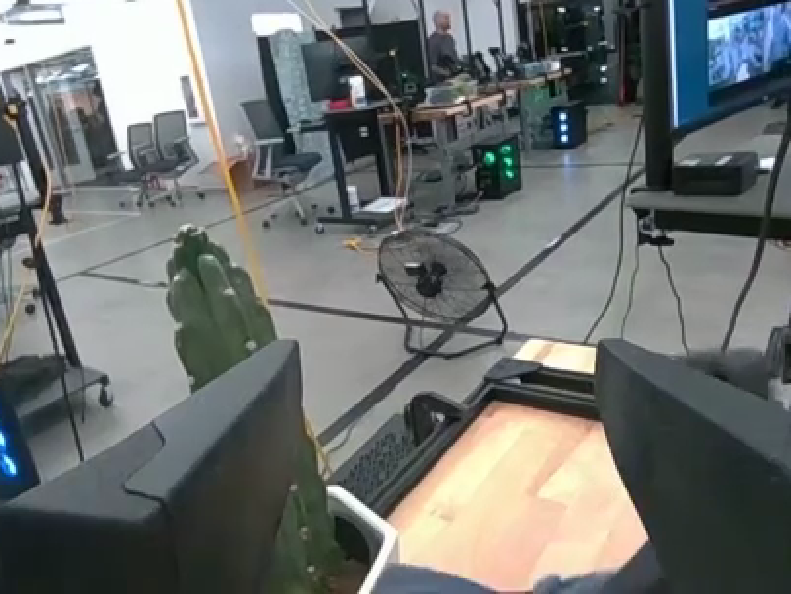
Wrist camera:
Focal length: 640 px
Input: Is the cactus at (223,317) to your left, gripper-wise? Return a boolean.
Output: True
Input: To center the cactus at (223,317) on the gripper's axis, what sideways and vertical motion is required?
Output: Left: 0.101 m; down: 0.104 m
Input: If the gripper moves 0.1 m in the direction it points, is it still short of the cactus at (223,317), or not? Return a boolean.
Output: True
